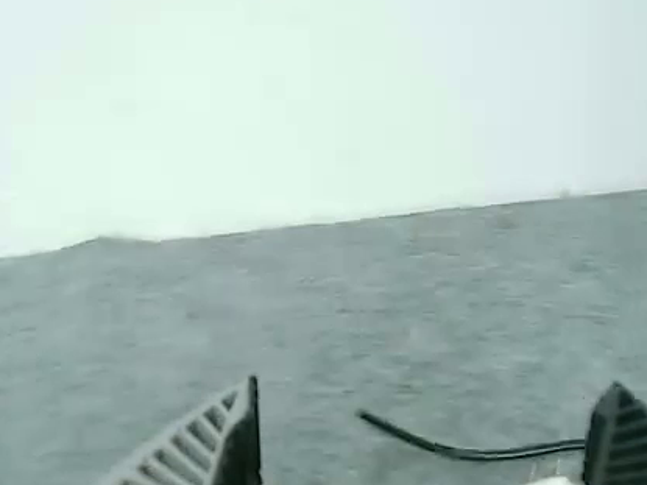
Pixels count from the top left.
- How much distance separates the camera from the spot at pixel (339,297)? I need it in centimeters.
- About 38.8 cm.
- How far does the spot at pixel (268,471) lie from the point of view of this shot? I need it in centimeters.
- About 27.9 cm.
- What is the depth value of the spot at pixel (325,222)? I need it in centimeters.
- About 47.1 cm.
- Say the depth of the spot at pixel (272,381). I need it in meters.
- About 0.327 m.
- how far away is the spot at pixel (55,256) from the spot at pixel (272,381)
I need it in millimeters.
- About 201 mm.
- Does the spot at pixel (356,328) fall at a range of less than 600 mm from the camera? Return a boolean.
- True
